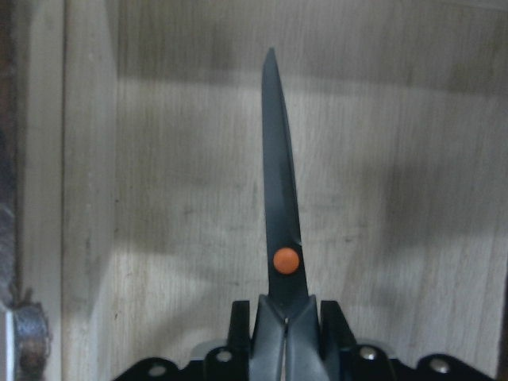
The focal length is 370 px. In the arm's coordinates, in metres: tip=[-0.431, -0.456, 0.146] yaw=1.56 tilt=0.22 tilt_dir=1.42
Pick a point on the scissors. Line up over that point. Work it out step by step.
Scissors: at (295, 345)
Where the gripper would land: (284, 323)
Error right in the picture ≈ -0.001 m
Error up in the picture ≈ 0.000 m
Picture right, in the arm's axes = (cos(yaw), sin(yaw)) = (cos(1.56), sin(1.56)) = (0.011, 1.000)
Picture up, in the arm's axes = (-sin(yaw), cos(yaw)) = (-1.000, 0.011)
Move = error right × picture right + error up × picture up = -0.001 × (0.011, 1.000) + 0.000 × (-1.000, 0.011) = (0.000, -0.001) m
Goal = tip + move = (-0.431, -0.456) + (0.000, -0.001) = (-0.431, -0.457) m
Distance to move = √(0.000² + (-0.001)²) = 0.001 m
Already lined up (within 0.02 m)? 0.001 < 0.02, so yes
